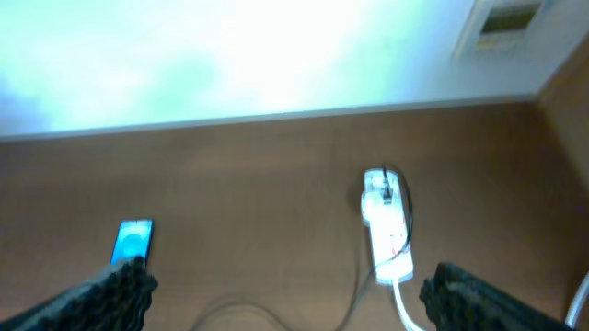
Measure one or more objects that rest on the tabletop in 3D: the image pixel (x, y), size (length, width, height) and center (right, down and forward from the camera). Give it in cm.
- white power strip: [386, 221]; [22.0, 8.3, 5.9]; [16.9, 10.3, 56.7] cm

